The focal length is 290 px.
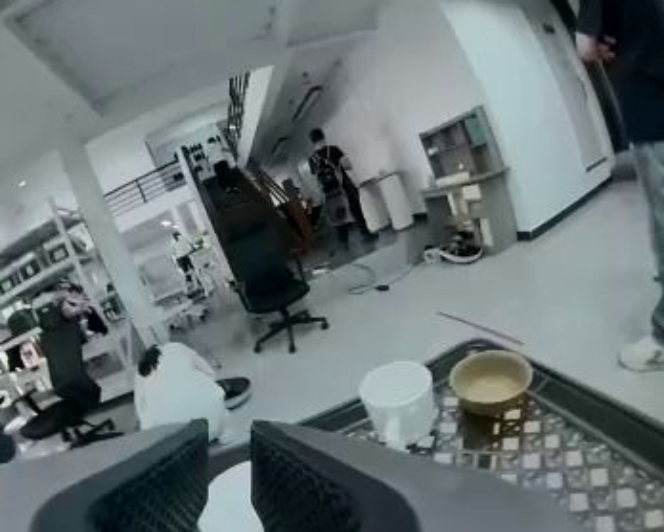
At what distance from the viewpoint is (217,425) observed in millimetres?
1245

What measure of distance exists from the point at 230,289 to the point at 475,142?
382.5 cm

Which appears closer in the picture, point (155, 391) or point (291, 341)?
point (155, 391)

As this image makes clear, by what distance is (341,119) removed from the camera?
464.3 cm

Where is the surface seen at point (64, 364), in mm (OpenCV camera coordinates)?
(-1896, 734, 1416)

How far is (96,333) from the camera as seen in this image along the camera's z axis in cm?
188.7

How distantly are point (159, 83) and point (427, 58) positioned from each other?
275.0 centimetres

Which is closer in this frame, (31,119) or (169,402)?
(169,402)

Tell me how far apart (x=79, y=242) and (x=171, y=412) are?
207.7 centimetres

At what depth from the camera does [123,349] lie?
2.10 meters

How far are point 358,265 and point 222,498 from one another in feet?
9.73

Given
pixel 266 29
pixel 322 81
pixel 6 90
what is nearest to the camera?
pixel 6 90

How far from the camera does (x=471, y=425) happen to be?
0.39 metres

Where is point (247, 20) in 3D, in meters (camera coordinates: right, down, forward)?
(-0.618, -2.386, 2.253)

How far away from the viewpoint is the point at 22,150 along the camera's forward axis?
178.4cm

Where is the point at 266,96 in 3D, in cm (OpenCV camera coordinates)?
(-77.5, -238.0, 368.9)

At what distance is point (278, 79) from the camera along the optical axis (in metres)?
3.35

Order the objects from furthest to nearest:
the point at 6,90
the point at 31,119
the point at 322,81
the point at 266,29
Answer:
1. the point at 322,81
2. the point at 266,29
3. the point at 31,119
4. the point at 6,90

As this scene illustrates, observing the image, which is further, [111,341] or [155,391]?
[111,341]

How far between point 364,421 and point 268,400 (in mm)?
1430

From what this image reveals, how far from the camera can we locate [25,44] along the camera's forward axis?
0.85m

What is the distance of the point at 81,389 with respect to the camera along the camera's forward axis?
134.5cm

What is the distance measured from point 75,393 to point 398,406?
209.7 centimetres
